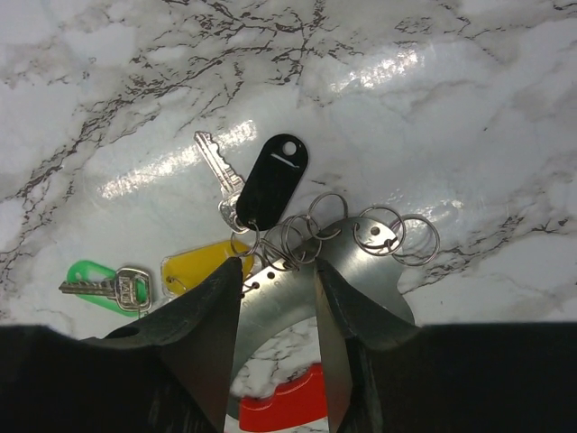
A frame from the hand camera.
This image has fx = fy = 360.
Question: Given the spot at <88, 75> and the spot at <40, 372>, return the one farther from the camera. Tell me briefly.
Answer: the spot at <88, 75>

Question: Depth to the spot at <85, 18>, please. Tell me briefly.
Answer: About 16 cm from the camera.

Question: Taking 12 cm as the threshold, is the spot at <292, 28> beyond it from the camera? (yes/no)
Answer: Yes.

